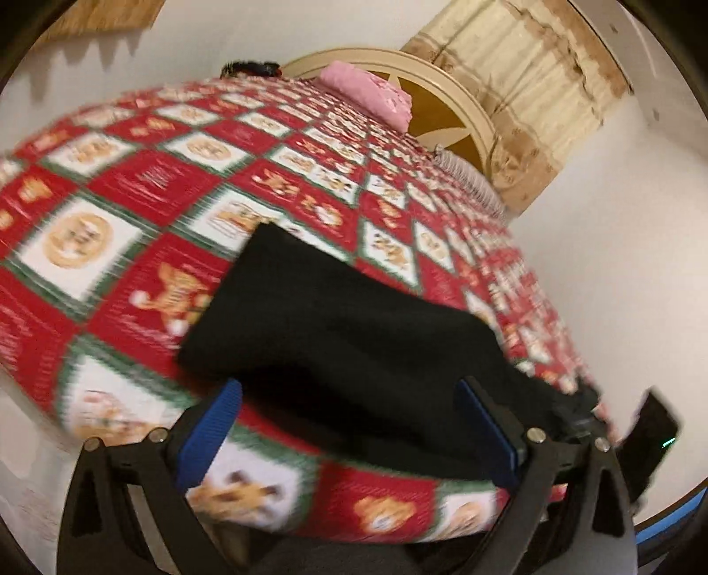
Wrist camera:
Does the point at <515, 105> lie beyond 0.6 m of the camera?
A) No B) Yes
B)
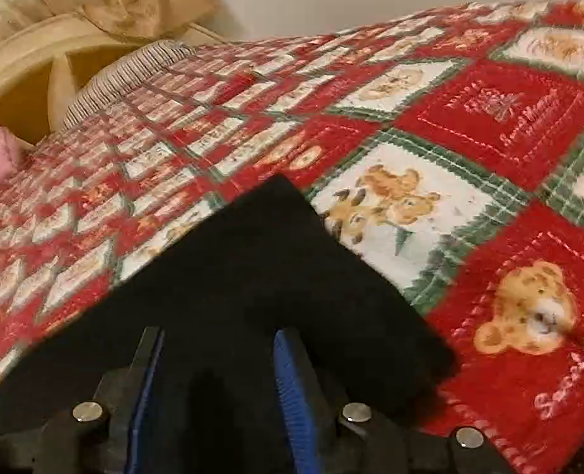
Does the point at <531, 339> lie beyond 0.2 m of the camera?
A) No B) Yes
A)
